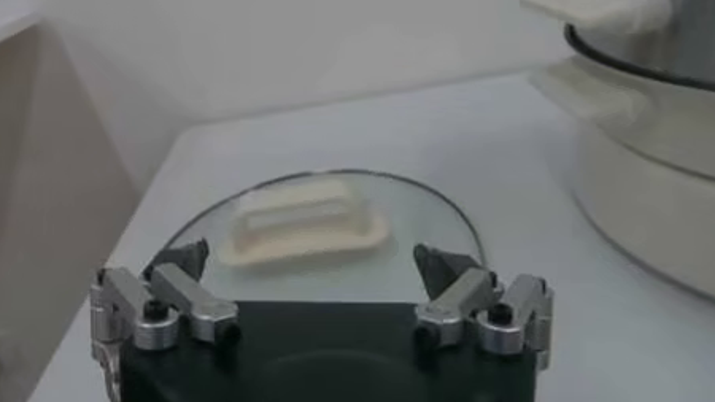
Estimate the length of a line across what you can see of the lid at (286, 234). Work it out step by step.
Real size: about 27.6 cm
Endpoints: (180, 233), (477, 238)
Apparent size = sqrt((477 - 180)^2 + (238 - 233)^2) = 297 px
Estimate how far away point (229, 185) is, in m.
0.59
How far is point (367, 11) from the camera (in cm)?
69.6
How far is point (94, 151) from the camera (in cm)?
82.2
